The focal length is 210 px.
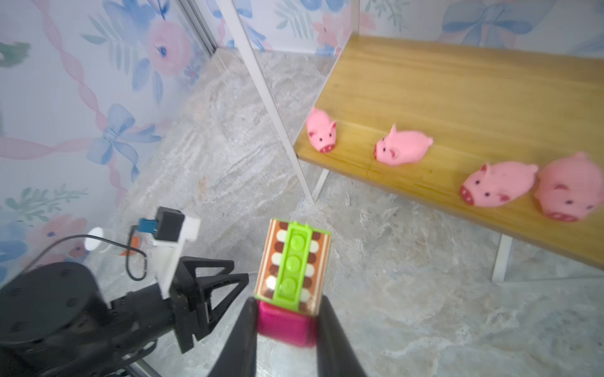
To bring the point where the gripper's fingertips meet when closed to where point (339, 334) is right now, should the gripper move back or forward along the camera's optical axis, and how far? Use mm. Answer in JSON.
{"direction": "back", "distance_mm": 25}

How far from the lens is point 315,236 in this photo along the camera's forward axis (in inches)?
3.42

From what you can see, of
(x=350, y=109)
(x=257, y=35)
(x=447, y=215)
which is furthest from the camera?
(x=257, y=35)

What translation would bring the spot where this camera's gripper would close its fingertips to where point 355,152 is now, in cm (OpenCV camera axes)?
(7.9, -8.8, 14.5)

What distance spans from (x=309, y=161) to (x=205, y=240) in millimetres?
289

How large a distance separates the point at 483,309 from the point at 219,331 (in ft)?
1.298

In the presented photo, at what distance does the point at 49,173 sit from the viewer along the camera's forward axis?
1.430ft

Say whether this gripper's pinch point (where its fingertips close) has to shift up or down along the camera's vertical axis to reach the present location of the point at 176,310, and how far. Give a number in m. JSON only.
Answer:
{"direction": "down", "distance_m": 0.073}

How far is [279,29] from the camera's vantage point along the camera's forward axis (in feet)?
1.826

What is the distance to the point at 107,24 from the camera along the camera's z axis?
46.0 cm

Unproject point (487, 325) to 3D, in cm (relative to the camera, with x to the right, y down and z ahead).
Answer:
(26.9, 17.0, 28.1)

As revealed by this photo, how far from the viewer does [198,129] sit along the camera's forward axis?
55.3 cm

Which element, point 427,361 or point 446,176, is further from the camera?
point 427,361

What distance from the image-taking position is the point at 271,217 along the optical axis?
412 millimetres

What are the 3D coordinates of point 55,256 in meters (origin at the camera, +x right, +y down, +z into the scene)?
(-0.525, 0.147, 0.482)

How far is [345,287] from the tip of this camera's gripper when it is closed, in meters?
0.279

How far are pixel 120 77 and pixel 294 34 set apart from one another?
437 millimetres

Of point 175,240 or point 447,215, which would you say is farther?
point 447,215

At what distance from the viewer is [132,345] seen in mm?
222

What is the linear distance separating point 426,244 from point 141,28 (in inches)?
29.69

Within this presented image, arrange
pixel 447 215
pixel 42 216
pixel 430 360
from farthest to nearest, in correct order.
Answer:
pixel 42 216
pixel 447 215
pixel 430 360

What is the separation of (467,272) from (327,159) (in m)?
0.267

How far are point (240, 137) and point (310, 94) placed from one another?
0.627 feet

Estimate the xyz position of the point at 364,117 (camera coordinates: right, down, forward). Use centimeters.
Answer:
(9.3, -8.0, 25.3)

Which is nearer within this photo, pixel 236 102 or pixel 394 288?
pixel 394 288

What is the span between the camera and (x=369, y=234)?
0.357 meters

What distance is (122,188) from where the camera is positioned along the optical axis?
576mm
